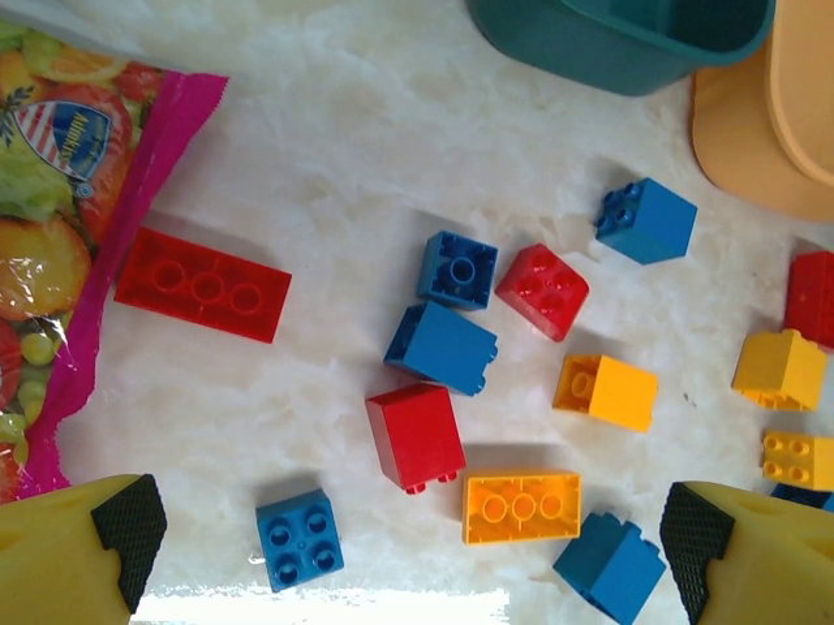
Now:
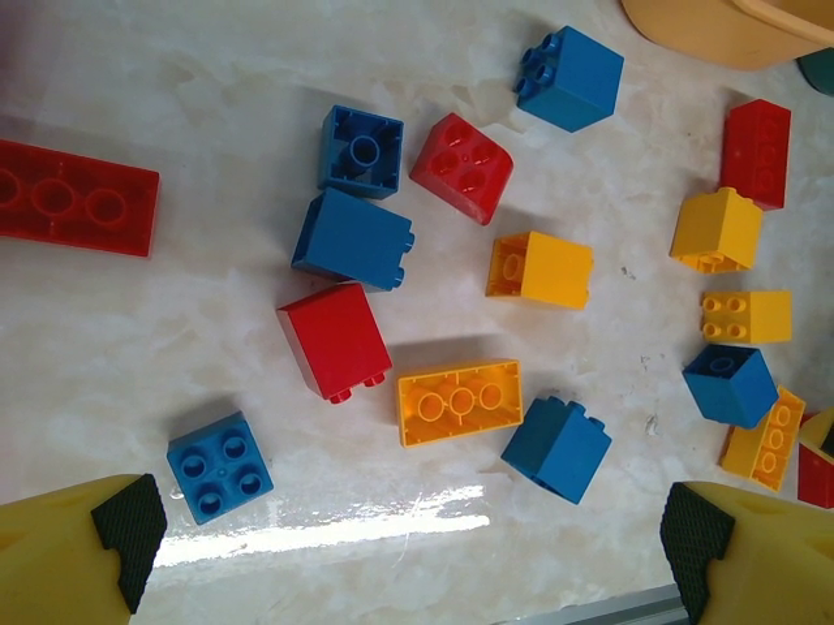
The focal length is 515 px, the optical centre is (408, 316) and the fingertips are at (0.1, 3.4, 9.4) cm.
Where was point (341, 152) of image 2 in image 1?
[439, 268]
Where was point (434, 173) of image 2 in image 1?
[518, 293]
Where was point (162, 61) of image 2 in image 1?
[304, 181]
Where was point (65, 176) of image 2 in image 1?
[219, 271]
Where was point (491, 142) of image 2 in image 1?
[571, 270]
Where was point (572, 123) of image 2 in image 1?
[645, 257]
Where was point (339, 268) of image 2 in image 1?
[429, 372]
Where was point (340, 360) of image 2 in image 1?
[421, 454]
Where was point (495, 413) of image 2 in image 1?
[554, 523]
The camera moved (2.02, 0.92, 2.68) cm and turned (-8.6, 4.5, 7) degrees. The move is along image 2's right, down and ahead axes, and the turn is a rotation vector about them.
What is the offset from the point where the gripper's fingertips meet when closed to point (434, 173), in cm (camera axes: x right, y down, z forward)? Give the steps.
In image 1: (518, 293)
Lens distortion: small
Corrected for the turn = (518, 293) rotated by (8.6, -4.5, -7) degrees = (470, 204)
Shift in x = 470 - 434 = 36 px
Pixels from centre = 470 - 408 = 62 px
Depth = (focal length * move right - pixels from centre * move ahead) / shift = (515 * 2.02 - 62 * 2.68) / 36 = (1040.3 - 166.16) / 36 = 874.14 / 36 = 24.3 cm
Right of the camera = (x - centre x) * depth / focal length = (434 - 408) * 24.3 / 515 = 1.2 cm
Down from the camera = (y - centre y) * depth / focal length = (173 - 316) * 24.3 / 515 = -6.7 cm
Offset = (right, down, depth) - fingertips = (1.2, -6.7, 24.3) - (0.1, 3.4, 9.4) = (1.1, -10.1, 14.9) cm
Between the fingers? no
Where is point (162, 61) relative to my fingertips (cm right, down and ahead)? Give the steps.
In image 1: (304, 181)
Lens distortion: small
Corrected for the turn = (304, 181) rotated by (8.6, -4.5, -7) degrees = (233, 108)
Shift in x = 233 - 162 = 71 px
Pixels from centre = 233 - 408 = -175 px
Depth = (focal length * move right - pixels from centre * move ahead) / shift = (515 * 2.02 - (-175) * 2.68) / 71 = (1040.3 - (-469)) / 71 = 1509.3 / 71 = 21.3 cm
Right of the camera ≈ -10.3 cm
Down from the camera ≈ -10.7 cm
Offset = (right, down, depth) - fingertips = (-10.3, -10.7, 21.3) - (0.1, 3.4, 9.4) = (-10.4, -14.1, 11.9) cm
Between the fingers? no
